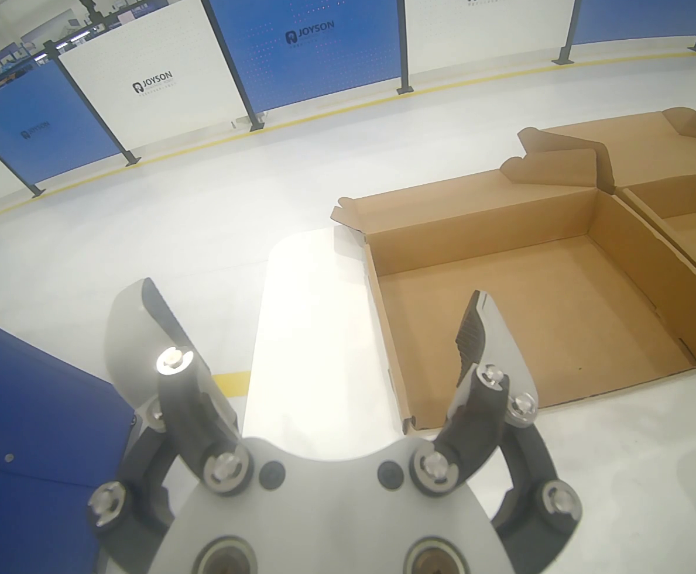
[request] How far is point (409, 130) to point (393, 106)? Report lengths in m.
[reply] About 0.51 meters.
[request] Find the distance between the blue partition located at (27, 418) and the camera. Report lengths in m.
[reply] About 0.58 meters.
